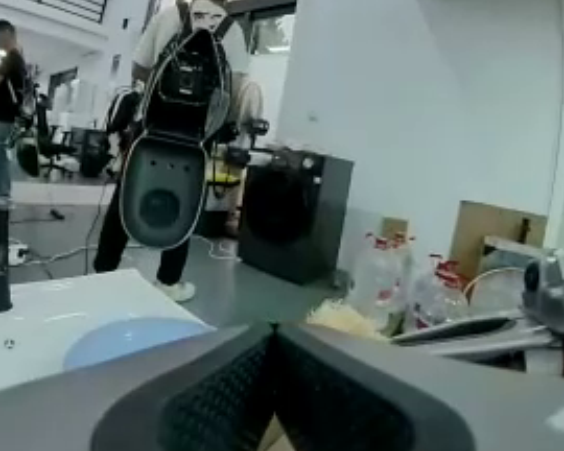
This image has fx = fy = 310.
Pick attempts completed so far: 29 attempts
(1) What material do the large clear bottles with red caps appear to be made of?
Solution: They appear to be made of transparent plastic.
(2) how far is it point column 477, row 199 to the spot at pixel column 134, row 337
Solution: 2266 millimeters
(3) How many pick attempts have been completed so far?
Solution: 29 attempts
(4) Say whether point column 322, row 251 is located less than 1000 millimeters from the camera that shot this. Write 1 for yes and 0 for no.
Solution: 0
(5) Need depth of the spot at pixel column 134, row 337 from the camera.
Solution: 433 millimeters
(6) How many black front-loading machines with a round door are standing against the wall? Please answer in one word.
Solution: One
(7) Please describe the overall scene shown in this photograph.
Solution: The photograph shows an indoor workspace with white walls and a grey floor, viewed from behind a pair of dark gripper fingers. A person wearing a light top and dark trousers stands near an open dark case-like object, and another person is partly visible at the left edge. A dark appliance, clear containers and a white surface bearing a light blue round object are also visible.
(8) What's the distance from my viewpoint to point column 473, row 335?
Solution: 185 millimeters
